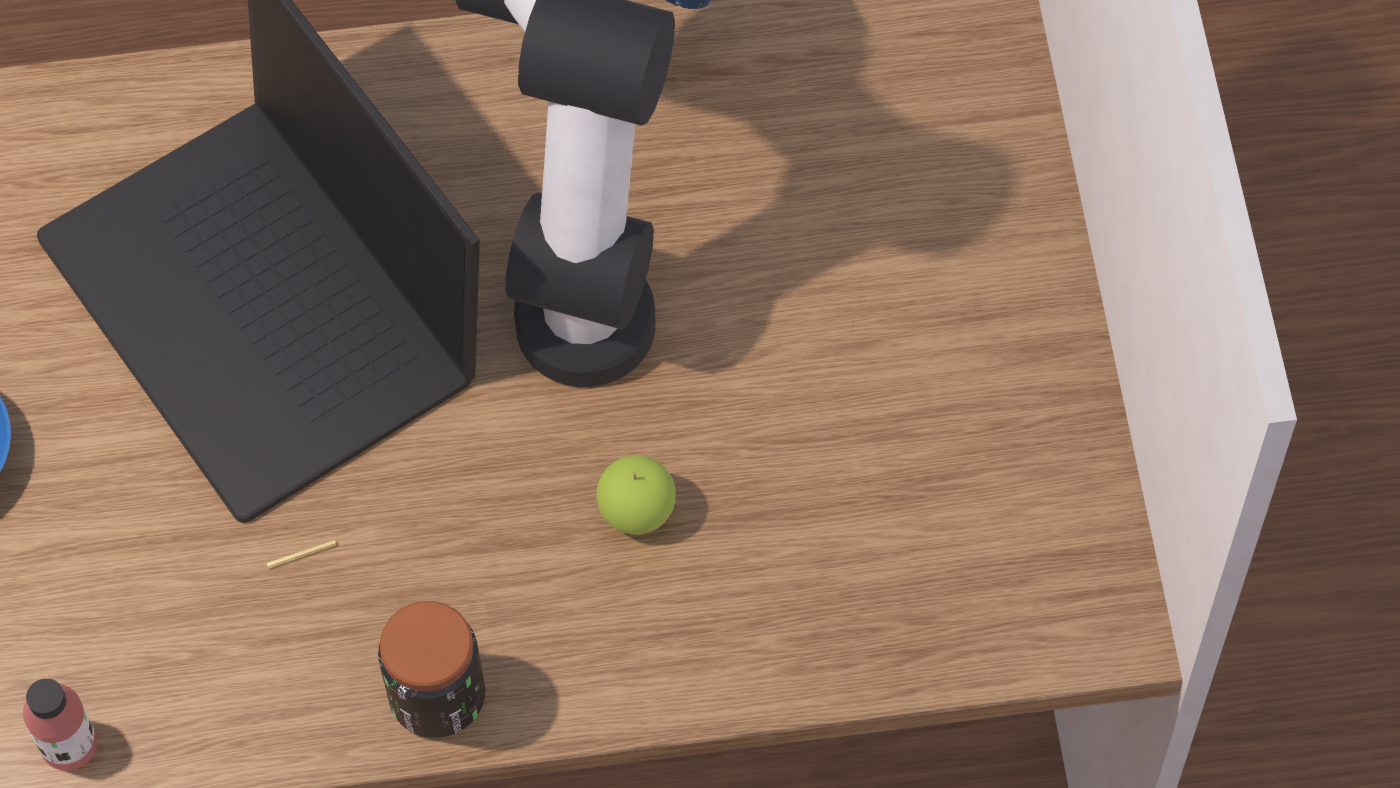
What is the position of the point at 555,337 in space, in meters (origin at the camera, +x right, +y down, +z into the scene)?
(-0.126, -0.049, 2.858)

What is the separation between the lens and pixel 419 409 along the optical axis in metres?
2.854

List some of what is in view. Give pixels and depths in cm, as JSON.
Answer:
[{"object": "laptop", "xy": [281, 277], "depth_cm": 291.6}]

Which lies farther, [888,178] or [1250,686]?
[1250,686]

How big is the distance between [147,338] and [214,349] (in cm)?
6.1

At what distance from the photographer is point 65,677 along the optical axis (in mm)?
2754

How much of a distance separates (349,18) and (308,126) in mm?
1054

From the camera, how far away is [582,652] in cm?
275.9

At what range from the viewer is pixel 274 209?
2.948 meters

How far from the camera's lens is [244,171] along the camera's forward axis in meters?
2.966

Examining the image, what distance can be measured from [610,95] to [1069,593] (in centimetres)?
58.4

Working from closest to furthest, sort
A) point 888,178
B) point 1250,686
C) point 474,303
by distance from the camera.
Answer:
point 474,303, point 888,178, point 1250,686

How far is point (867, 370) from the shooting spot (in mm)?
2879

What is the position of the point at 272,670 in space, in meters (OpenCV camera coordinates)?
(-0.359, 0.232, 2.755)

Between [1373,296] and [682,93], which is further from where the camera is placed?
[1373,296]

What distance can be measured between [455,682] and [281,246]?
19.48 inches

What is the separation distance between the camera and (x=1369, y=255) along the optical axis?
375.9 cm

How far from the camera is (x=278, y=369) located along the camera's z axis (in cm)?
287.2
